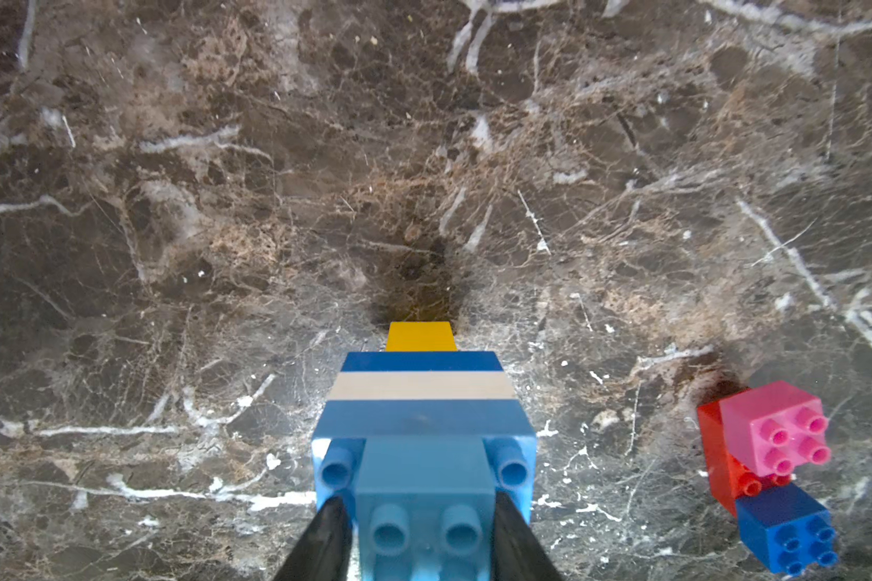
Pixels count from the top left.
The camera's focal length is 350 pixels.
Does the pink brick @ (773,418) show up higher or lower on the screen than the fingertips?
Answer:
Higher
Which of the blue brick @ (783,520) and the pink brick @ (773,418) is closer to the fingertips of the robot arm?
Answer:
The pink brick
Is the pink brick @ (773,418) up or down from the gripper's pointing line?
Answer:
Down
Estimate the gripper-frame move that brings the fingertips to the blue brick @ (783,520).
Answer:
Right by 191 mm, then down by 85 mm, then forward by 58 mm
